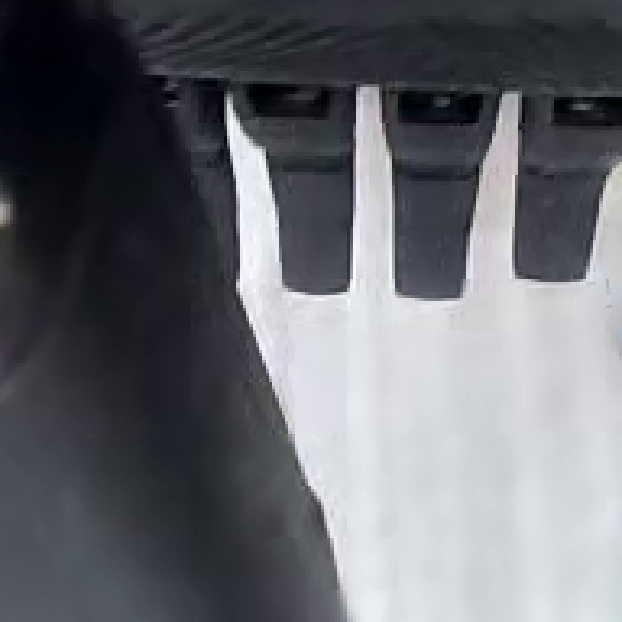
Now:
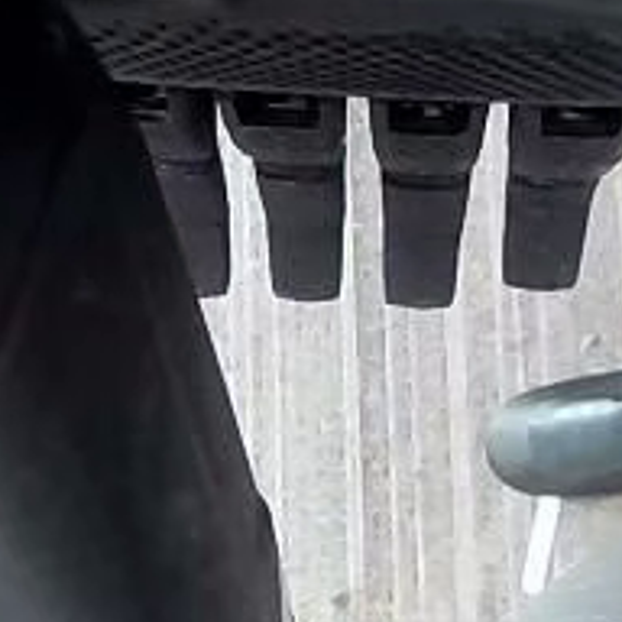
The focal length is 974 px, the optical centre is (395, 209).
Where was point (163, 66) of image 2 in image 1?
on the gripper
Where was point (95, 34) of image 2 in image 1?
on the gripper
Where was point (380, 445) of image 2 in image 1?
hidden
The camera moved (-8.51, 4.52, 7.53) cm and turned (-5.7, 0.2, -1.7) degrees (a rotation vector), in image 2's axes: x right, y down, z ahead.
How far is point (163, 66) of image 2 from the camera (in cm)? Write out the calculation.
In image 1: it moves with the camera, so can't triangulate
Depth ≈ 8.2 cm
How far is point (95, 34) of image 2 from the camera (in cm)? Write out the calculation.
In image 1: it moves with the camera, so can't triangulate
Depth ≈ 7.4 cm
